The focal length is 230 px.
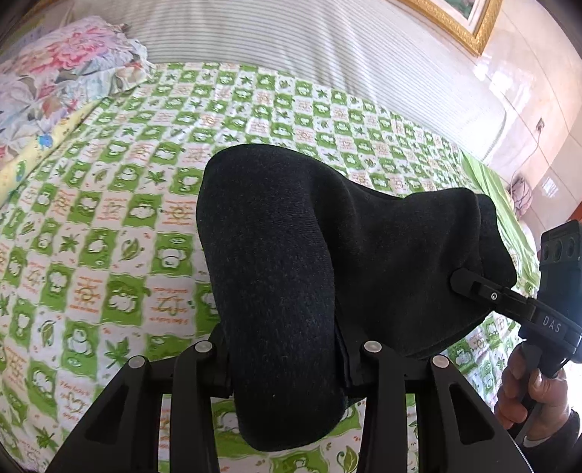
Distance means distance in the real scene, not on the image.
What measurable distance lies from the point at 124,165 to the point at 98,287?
16.3cm

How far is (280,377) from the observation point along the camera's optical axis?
0.07 meters

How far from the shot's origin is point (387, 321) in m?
0.13

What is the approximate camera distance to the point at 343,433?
5.18 inches

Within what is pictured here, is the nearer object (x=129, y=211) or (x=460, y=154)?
(x=129, y=211)

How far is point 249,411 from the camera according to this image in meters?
0.06

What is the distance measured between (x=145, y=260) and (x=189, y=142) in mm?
186

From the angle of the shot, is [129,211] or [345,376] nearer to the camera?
[345,376]

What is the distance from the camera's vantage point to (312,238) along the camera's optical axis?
9.2cm

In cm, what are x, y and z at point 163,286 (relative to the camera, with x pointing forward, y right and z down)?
(16.7, -10.5, 4.1)

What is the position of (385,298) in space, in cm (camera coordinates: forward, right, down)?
(13.2, 5.9, 3.8)

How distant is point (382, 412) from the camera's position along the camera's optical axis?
0.152 feet

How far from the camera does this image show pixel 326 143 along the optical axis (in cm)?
39.1

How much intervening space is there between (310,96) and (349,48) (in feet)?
0.55

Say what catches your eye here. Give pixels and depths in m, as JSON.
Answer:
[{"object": "green-and-white checked cartoon-print bedsheet", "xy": [104, 223], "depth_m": 0.180}]

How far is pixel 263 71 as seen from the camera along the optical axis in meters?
0.40

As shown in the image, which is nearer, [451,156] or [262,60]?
[262,60]

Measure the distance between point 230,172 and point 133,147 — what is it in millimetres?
257
